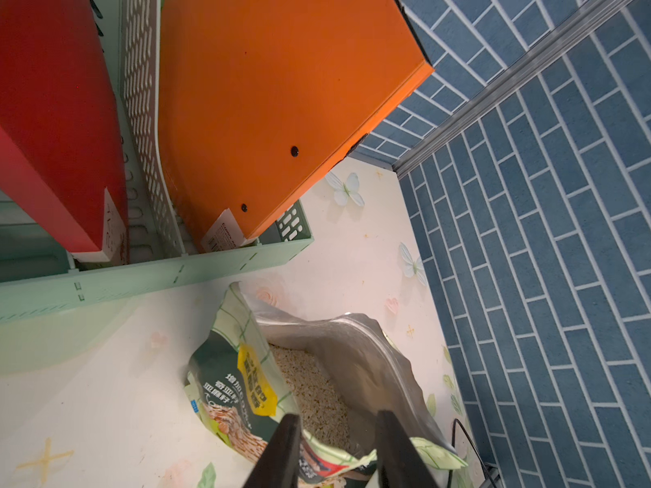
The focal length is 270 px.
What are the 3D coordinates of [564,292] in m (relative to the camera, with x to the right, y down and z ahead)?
(0.447, 0.085, 0.482)

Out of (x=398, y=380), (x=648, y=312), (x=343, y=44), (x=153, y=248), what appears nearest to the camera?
(x=398, y=380)

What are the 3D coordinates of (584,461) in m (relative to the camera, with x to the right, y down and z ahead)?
(0.471, 0.369, 0.449)

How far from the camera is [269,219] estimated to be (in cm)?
28.7

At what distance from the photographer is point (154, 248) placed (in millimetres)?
337

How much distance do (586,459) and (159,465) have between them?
0.681 metres

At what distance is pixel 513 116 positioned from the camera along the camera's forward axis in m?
0.561

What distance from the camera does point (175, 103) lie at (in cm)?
31.7

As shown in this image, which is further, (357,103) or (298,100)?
(298,100)

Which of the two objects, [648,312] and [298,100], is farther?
[648,312]

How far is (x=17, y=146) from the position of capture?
0.132m

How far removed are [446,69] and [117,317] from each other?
632 mm

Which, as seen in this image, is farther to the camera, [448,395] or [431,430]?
[448,395]

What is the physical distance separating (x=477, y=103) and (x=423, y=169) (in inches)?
7.13

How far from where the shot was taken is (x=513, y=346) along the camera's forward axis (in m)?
0.546

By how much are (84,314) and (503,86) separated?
0.767 metres

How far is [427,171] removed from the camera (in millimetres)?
720

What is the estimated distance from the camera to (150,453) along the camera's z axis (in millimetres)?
272

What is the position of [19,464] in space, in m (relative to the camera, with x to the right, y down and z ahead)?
(-0.252, 0.170, 0.227)

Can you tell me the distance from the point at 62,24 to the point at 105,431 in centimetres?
31.6

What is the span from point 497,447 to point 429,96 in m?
0.728

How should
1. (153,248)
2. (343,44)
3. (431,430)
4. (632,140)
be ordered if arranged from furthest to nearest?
(632,140)
(153,248)
(343,44)
(431,430)

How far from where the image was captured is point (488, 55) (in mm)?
512
